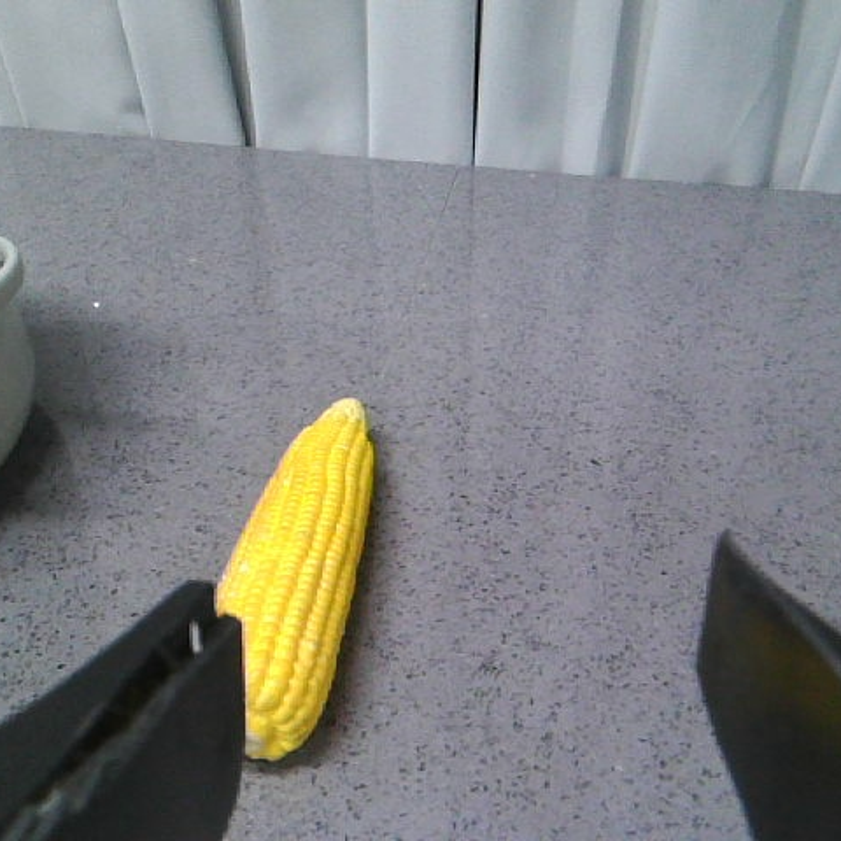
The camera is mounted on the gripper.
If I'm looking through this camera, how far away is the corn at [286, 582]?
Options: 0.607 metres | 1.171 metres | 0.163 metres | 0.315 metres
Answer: 0.315 metres
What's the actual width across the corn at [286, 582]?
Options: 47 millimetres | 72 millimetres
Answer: 47 millimetres
